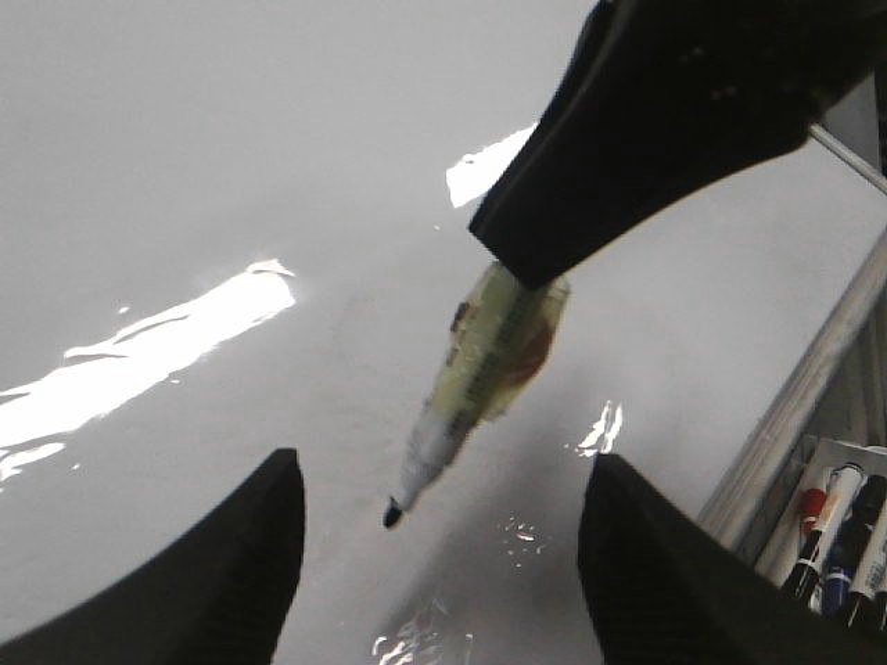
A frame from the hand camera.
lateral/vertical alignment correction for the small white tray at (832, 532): Roughly 264 mm to the right and 233 mm down.
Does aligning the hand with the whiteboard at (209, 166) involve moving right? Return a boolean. False
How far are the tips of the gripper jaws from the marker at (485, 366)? About 71 mm straight-line.
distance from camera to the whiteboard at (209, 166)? That's 295 mm.
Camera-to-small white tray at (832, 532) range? Somewhere near 462 mm.
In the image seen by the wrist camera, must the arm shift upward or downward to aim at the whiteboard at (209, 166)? Up from the camera's view.
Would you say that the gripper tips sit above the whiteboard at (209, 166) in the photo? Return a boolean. False.
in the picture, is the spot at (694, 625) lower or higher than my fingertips In the picture, the spot at (694, 625) appears lower than the fingertips.
